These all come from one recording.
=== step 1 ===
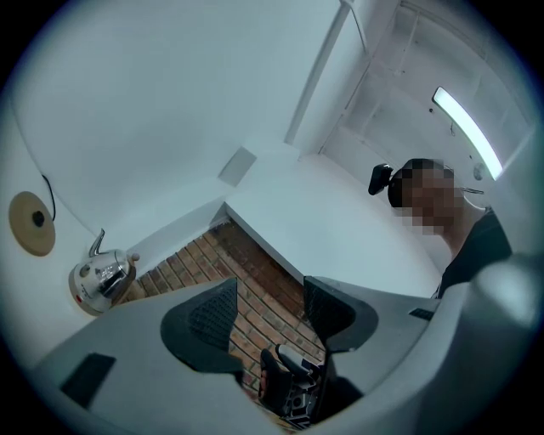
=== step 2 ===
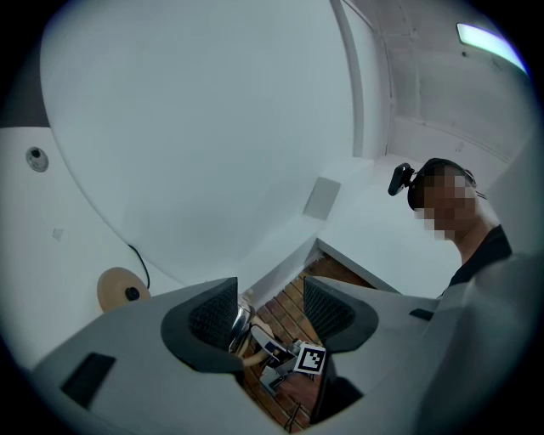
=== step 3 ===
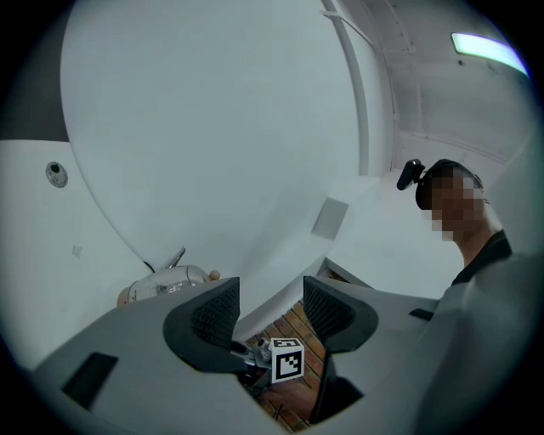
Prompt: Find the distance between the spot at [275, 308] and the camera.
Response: 0.55 metres.

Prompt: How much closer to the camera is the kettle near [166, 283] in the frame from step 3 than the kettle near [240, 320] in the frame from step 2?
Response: 0.07 metres.

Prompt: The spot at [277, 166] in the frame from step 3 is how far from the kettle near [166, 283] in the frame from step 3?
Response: 0.49 metres.

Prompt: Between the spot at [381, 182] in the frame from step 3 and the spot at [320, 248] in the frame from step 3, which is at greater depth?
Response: The spot at [381, 182] in the frame from step 3.

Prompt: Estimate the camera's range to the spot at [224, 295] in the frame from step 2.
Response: 0.07 metres.

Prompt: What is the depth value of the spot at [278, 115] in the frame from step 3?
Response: 0.40 metres.

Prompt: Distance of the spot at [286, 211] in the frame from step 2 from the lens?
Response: 0.65 metres.

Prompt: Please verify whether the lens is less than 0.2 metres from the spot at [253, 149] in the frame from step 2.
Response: No.

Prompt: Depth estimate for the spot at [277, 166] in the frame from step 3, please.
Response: 0.48 metres.

